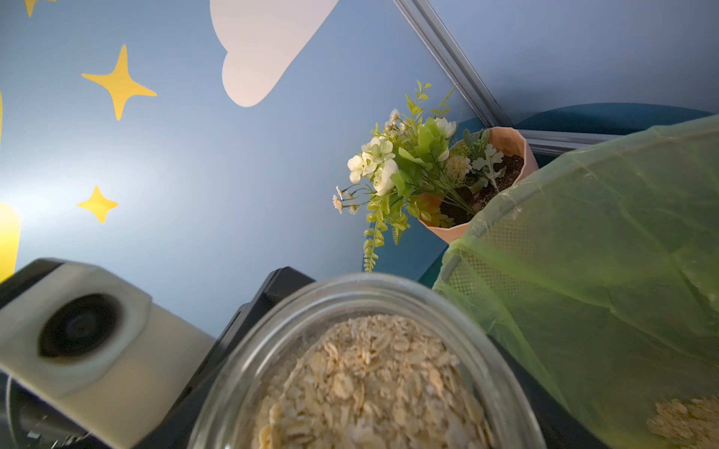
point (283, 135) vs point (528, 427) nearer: point (528, 427)
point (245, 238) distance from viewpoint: 21 inches
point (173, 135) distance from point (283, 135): 7 inches
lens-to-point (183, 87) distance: 17 inches
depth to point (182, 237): 20 inches
